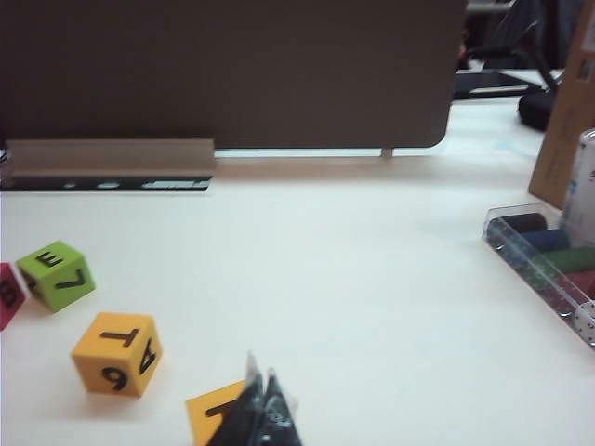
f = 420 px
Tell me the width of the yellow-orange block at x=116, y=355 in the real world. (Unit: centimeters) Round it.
8cm
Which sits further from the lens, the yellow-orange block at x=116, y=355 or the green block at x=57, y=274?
The green block
